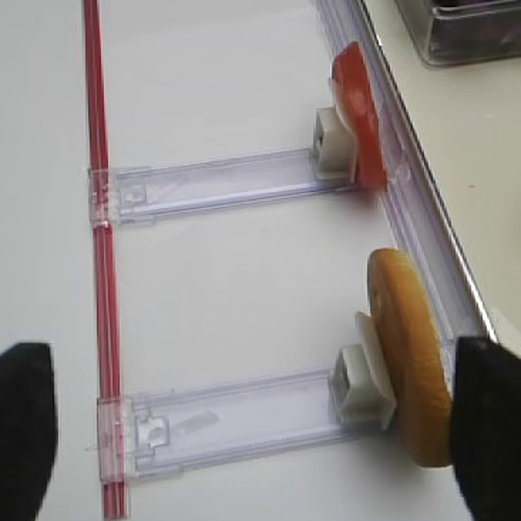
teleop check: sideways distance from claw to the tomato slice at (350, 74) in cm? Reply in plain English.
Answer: Should be 5.7 cm right.
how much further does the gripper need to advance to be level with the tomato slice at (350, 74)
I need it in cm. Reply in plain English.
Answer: Approx. 27.7 cm.
